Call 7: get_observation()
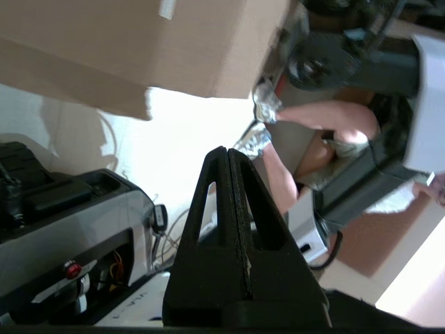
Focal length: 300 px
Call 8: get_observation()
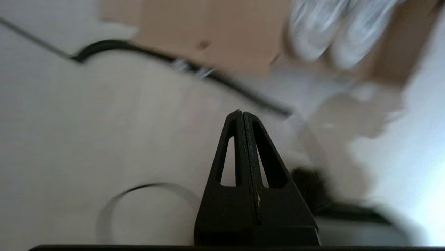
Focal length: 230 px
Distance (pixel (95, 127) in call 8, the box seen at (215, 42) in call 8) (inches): 15.4
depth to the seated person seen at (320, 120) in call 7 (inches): 50.0
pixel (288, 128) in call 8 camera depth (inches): 25.4
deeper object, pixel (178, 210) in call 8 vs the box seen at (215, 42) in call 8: pixel (178, 210) in call 8
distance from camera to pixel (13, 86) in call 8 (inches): 21.9
